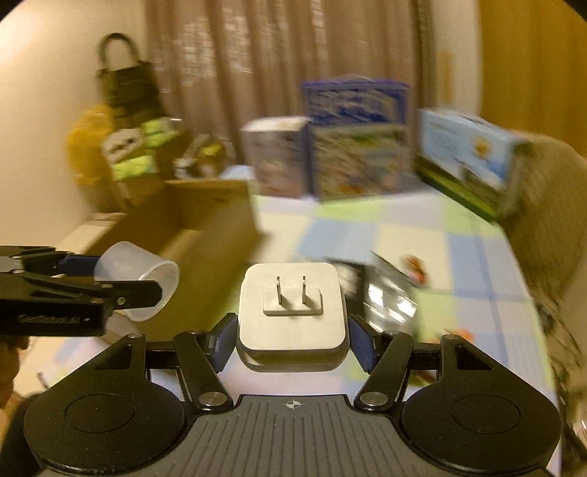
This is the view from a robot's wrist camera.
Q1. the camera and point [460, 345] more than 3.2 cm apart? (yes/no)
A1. yes

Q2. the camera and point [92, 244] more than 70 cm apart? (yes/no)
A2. no

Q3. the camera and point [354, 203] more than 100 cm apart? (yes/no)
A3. no

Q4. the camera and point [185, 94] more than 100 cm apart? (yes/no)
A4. yes

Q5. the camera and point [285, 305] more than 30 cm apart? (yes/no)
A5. no

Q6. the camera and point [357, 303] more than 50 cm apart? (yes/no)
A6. no

